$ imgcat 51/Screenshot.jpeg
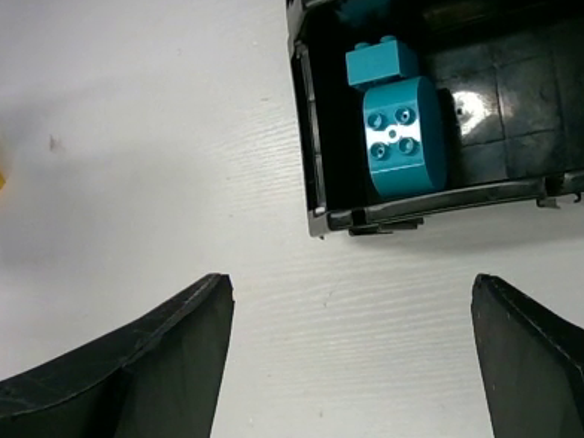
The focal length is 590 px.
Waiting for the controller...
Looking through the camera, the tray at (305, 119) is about 330 mm away.
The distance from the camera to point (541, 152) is 299 mm.
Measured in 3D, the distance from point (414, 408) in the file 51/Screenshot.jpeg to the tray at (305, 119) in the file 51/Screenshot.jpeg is 178 mm.
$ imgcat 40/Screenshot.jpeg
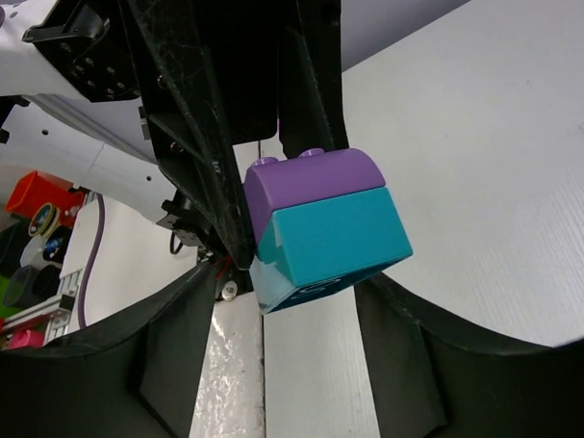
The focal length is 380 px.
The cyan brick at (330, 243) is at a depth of 90 mm.
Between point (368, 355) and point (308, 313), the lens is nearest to point (368, 355).
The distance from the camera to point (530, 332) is 342 mm.
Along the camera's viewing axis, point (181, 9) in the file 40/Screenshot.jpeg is 116 mm out.
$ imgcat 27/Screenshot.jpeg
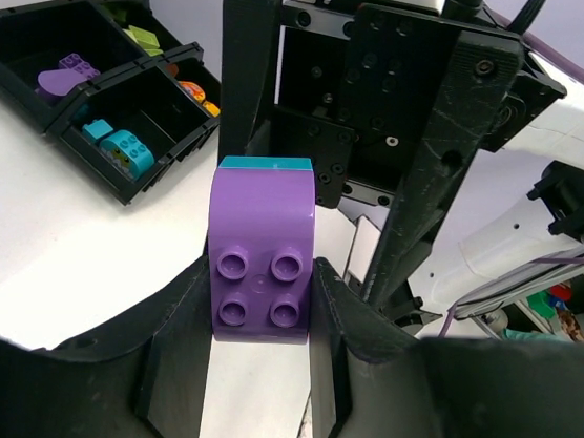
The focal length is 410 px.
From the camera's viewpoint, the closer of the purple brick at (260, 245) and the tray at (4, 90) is the purple brick.
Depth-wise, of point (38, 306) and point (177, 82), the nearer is point (38, 306).
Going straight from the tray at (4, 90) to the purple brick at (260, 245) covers 465 mm.
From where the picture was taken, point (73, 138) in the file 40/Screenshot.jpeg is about 421 mm away.
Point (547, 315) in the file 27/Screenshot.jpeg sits 2318 mm from the camera.
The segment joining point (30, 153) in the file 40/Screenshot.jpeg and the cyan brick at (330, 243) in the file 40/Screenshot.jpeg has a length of 428 mm.
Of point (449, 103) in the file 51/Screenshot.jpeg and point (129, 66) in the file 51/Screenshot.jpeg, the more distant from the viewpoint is point (129, 66) in the file 51/Screenshot.jpeg.
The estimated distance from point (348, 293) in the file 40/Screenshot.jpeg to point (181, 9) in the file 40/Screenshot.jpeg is 388 mm.
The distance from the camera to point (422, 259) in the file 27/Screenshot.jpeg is 199 mm.
